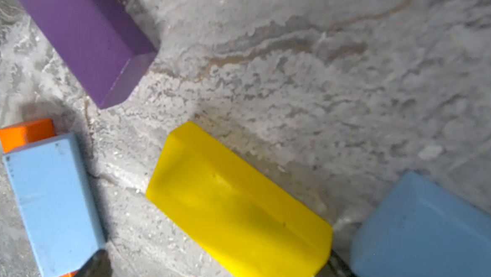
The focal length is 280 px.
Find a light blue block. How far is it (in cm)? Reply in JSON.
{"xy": [45, 169], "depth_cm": 13.0}
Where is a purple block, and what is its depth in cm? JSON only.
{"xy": [107, 52], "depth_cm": 9.8}
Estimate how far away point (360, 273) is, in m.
0.076
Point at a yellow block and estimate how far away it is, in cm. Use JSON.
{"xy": [258, 230], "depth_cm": 8.5}
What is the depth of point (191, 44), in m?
0.100
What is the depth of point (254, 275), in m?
0.089
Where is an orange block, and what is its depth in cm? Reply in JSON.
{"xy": [20, 134], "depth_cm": 13.9}
